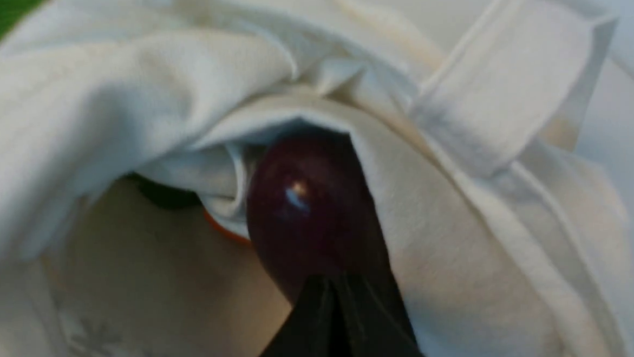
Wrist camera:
Please report the distance between the lens and pixel (192,246). (in cm) Number only.
18.2
What's the camera's distance to pixel (158,201), in cm? Number only.
17.6
Checking: how far is pixel (75,43) from my camera right now, in cm? Number only.
12.8
For this photo, is pixel (82,5) or pixel (7,23) closer to the camera?
pixel (82,5)
Work out how far pixel (75,43) is from pixel (192,246). (in cm) Number only.
8.3
